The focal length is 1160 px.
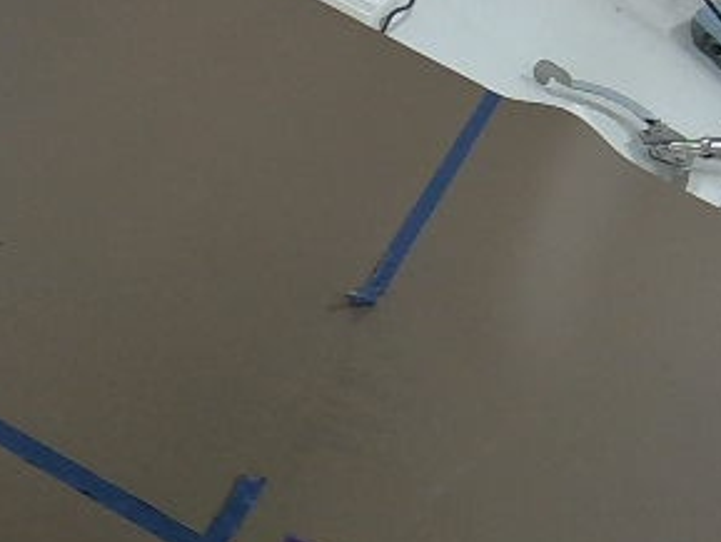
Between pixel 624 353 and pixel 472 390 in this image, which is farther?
pixel 624 353

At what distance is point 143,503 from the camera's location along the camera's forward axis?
42.4 cm

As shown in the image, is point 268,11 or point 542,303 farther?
point 268,11

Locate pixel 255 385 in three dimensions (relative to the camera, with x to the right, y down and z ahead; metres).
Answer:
(-0.044, 0.048, 0.483)

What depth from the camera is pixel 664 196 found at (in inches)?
27.64

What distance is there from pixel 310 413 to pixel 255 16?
0.303 metres

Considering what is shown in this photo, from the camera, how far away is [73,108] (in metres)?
0.574

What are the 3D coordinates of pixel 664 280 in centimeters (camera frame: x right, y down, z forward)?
(16.7, 0.5, 63.9)

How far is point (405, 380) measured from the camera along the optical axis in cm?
51.5

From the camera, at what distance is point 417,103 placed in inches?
26.99

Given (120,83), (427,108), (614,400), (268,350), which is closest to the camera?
(268,350)

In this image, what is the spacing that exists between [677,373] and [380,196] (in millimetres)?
175

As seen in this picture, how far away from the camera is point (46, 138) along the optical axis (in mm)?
550

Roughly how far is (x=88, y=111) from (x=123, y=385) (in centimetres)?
17.6

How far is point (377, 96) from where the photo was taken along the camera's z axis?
67.5 centimetres

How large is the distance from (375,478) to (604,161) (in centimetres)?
31.4

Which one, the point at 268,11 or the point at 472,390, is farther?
the point at 268,11

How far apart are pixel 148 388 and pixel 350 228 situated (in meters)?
0.157

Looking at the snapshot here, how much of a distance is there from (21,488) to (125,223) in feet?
0.503

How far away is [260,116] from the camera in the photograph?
62.2 centimetres

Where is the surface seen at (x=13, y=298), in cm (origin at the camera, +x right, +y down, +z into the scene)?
(-14.2, 1.1, 47.3)

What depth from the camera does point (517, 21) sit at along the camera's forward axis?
1037mm

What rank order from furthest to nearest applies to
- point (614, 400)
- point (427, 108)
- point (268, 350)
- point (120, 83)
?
point (427, 108), point (120, 83), point (614, 400), point (268, 350)
